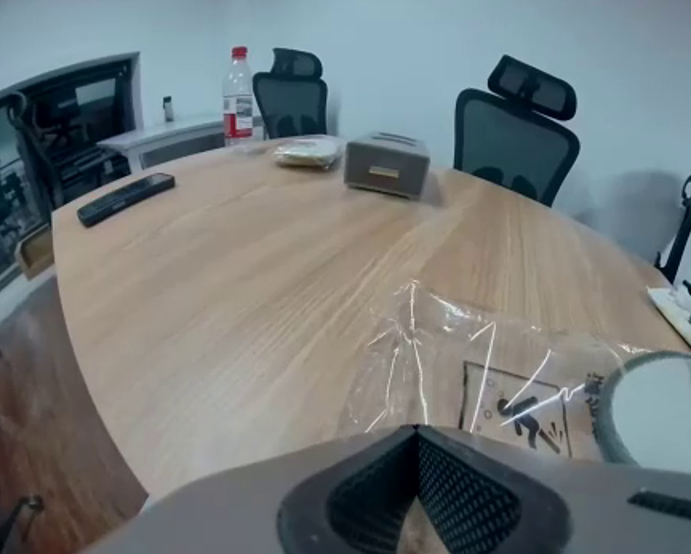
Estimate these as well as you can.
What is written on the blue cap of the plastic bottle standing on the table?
The bottle's cap is red, not blue, and no writing can be made out on it.
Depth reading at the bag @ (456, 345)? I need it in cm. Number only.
13.9
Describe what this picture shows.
A wooden table in an office-like room holds a bottle, a dark remote-like object, a grey box and clear plastic packaging, with black mesh chairs around it and part of a gripper in the foreground.
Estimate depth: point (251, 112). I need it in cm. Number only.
51.3
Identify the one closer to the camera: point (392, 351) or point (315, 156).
point (392, 351)
